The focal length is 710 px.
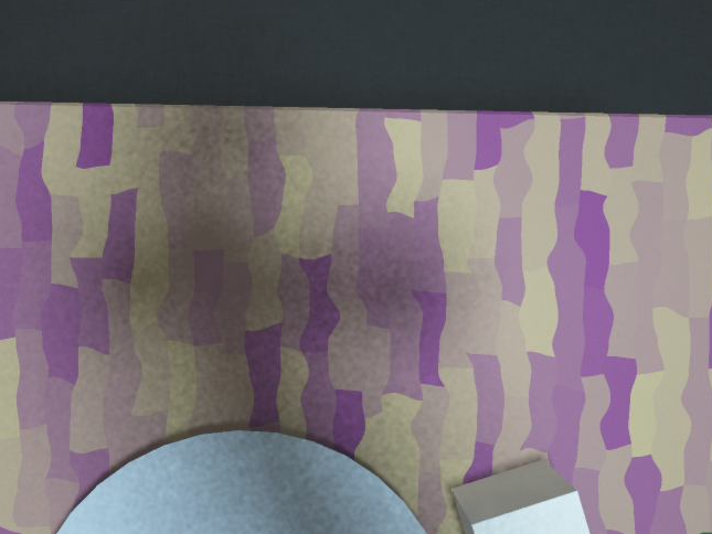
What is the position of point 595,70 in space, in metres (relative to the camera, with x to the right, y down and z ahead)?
(0.365, -0.300, 1.081)

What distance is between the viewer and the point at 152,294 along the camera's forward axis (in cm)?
36.8

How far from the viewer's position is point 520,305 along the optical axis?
0.378 metres

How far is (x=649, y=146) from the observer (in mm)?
380

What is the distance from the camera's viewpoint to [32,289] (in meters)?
0.365

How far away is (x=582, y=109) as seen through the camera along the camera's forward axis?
3.546 ft

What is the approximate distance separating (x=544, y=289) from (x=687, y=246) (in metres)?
0.081

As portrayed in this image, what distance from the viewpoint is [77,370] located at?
14.45 inches

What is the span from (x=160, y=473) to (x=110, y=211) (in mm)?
135

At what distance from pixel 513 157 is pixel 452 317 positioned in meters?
0.091

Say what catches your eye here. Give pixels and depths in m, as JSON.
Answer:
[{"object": "block", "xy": [524, 518], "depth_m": 0.327}]

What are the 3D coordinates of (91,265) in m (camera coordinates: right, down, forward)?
(-0.136, -0.001, 0.367)

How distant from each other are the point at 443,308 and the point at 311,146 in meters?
0.110

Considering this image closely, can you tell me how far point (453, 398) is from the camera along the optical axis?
0.377 metres

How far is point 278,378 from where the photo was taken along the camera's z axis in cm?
37.2
